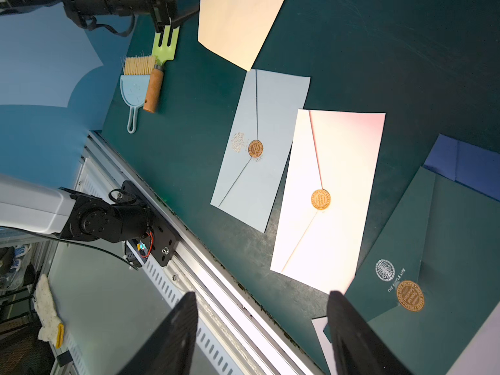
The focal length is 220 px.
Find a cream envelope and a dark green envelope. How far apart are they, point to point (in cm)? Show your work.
Cream envelope: at (337, 140), depth ≈ 28.6 cm
Dark green envelope: at (460, 244), depth ≈ 22.4 cm
Offset in the image plane ≈ 15.3 cm
Depth offset = 28.6 - 22.4 = 6.2 cm
Total distance = √(offset in the image plane² + depth offset²) = √(15.3² + 6.2²) = 16.5 cm
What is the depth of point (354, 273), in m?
0.271
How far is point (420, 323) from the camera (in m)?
0.238
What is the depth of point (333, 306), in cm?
8.8
